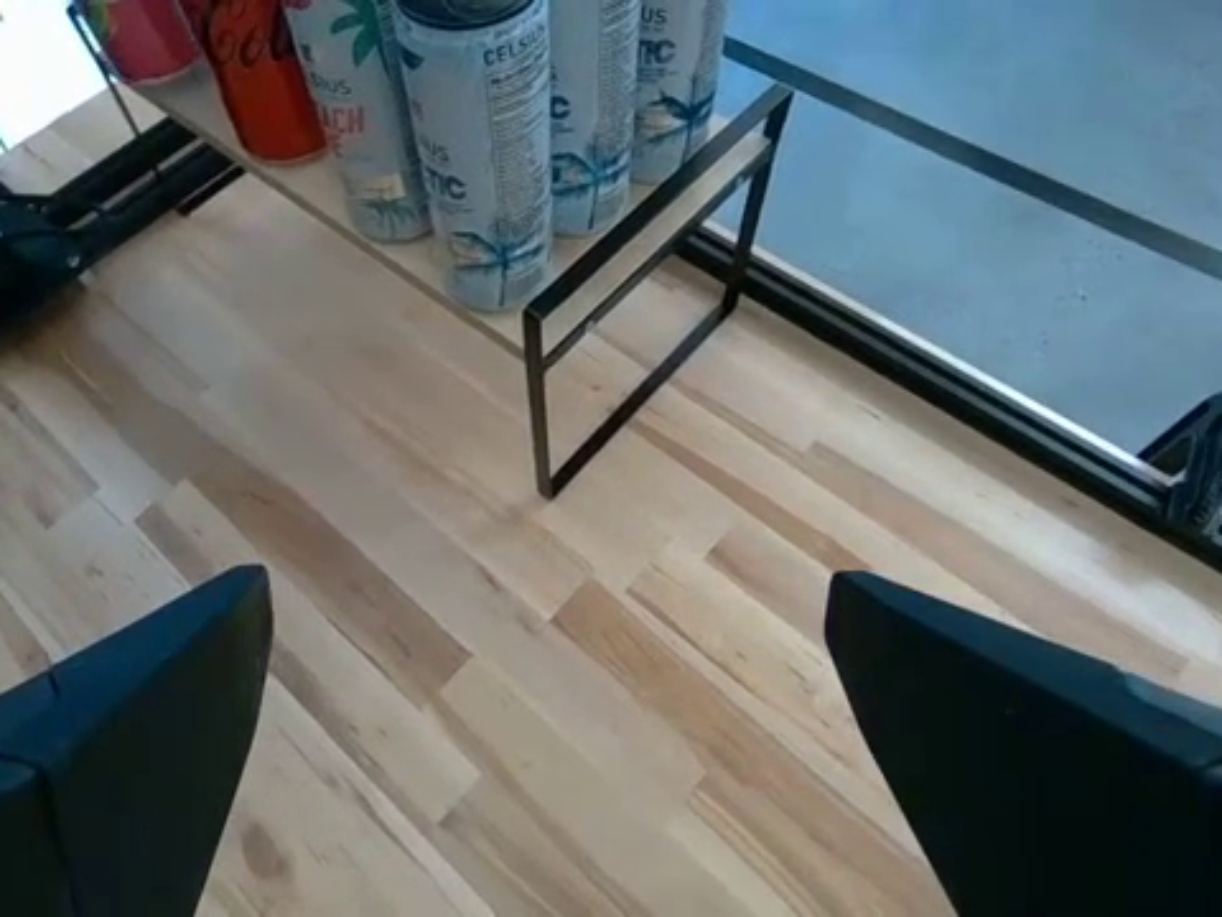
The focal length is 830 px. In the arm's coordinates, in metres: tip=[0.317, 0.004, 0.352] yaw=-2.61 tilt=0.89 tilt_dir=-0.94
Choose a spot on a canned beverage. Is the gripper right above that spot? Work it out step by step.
Canned beverage: at (586, 182)
Going straight down, the gripper lands at: (606, 851)
Offset right in the image ≈ 0.012 m, after correcting for the viewing angle (in raw pixels, the point is left of the landing spot)
Offset up in the image ≈ 0.279 m
Image right, in the arm's axes = (cos(yaw), sin(yaw)) = (cos(-2.61), sin(-2.61)) = (-0.862, -0.507)
Image up, in the arm's axes = (-sin(yaw), cos(yaw)) = (0.507, -0.862)
Move = offset right × image right + offset up × image up = 0.012 × (-0.862, -0.507) + 0.279 × (0.507, -0.862) = (0.131, -0.247) m
Goal = tip + move = (0.317, 0.004) + (0.131, -0.247) = (0.448, -0.243) m
Length of the move = √(0.131² + (-0.247)²) = 0.280 m
Lined up (within 0.02 m)? 0.280 ≥ 0.02, so no
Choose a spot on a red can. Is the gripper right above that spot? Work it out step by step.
Red can: at (258, 92)
Going straight down, the gripper lands at: (606, 851)
Offset right in the image ≈ -0.158 m
Offset up in the image ≈ 0.351 m
Image right, in the arm's axes = (cos(yaw), sin(yaw)) = (cos(-2.61), sin(-2.61)) = (-0.862, -0.507)
Image up, in the arm's axes = (-sin(yaw), cos(yaw)) = (0.507, -0.862)
Move = offset right × image right + offset up × image up = -0.158 × (-0.862, -0.507) + 0.351 × (0.507, -0.862) = (0.314, -0.222) m
Goal = tip + move = (0.317, 0.004) + (0.314, -0.222) = (0.631, -0.218) m
Length of the move = √(0.314² + (-0.222)²) = 0.385 m
Lined up (within 0.02 m)? 0.385 ≥ 0.02, so no
